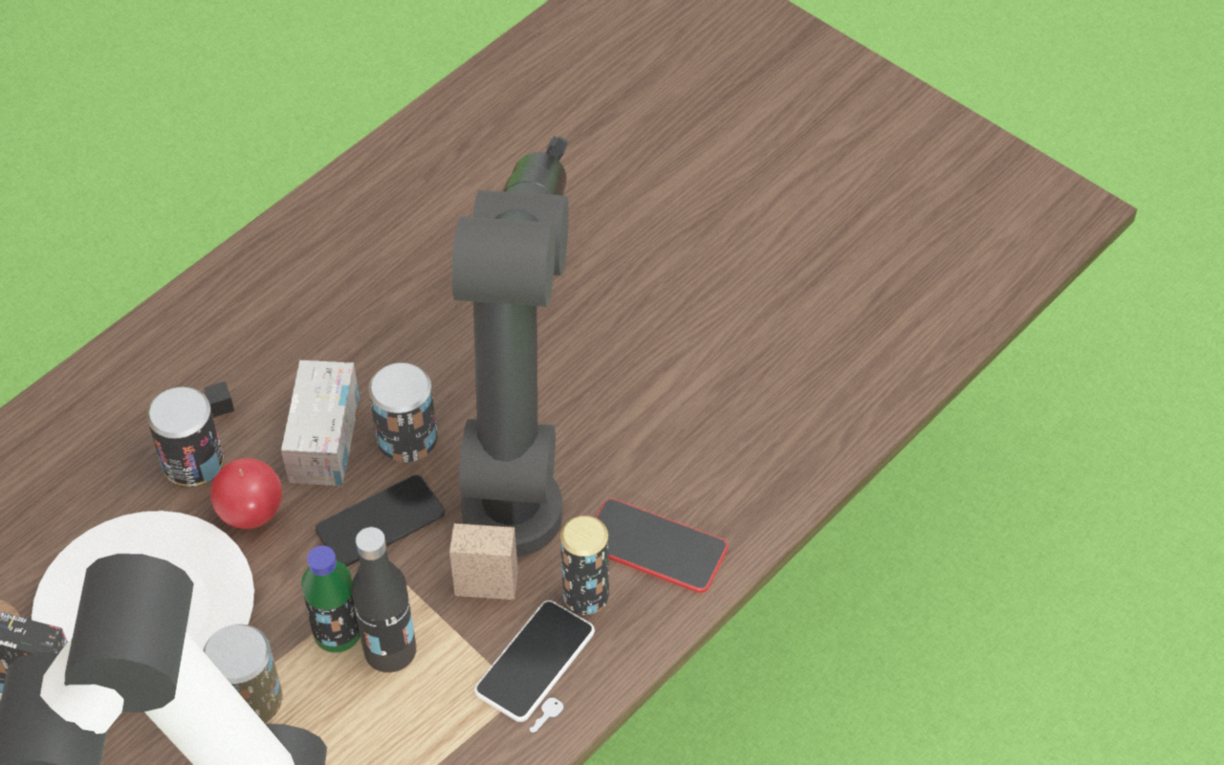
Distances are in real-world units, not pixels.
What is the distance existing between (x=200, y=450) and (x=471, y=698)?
0.446 metres

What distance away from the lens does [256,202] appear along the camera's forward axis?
398.7 cm

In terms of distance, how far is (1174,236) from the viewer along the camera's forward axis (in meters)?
3.917

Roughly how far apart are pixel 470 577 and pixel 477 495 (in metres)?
0.093

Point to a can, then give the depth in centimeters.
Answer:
(403, 412), 248.7 centimeters

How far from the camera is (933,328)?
2.691 meters

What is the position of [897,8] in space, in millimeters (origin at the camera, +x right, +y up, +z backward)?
(578, 758, -4291)

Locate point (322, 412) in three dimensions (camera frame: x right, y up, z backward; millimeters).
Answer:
(-345, -36, -2532)

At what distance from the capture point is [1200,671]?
3.368 m

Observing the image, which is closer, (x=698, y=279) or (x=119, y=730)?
(x=119, y=730)

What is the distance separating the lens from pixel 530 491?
2.397 m

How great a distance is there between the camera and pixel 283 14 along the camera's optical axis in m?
4.293

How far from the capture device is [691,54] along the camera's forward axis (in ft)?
9.815

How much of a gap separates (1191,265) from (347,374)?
1.912 m

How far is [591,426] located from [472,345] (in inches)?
7.74

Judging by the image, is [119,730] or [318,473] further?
[318,473]

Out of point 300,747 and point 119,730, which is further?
point 119,730

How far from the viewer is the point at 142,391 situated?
8.664 feet
